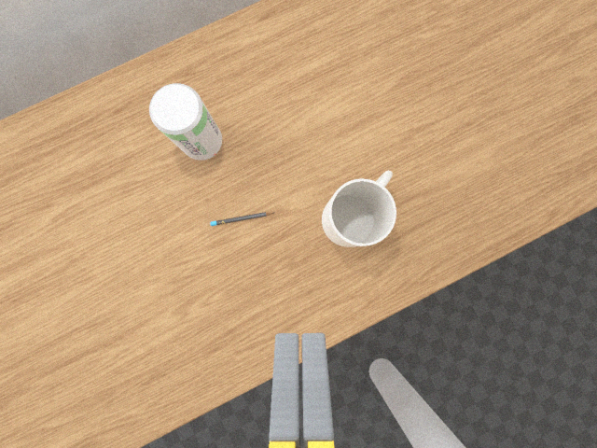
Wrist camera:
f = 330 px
The axial distance from the jaws to the surface at column 247, row 377 is 215 millimeters.
Checking the can against the mug, the one nearer my gripper is the can.
The gripper's remaining advance to be level with the pencil is 359 millimeters.
The left/right displacement of the pencil relative to the tool tip is 87 millimeters left.
Moving straight along its axis, the tool tip reaches the level of the surface at column 344, row 256 after 330 millimeters.
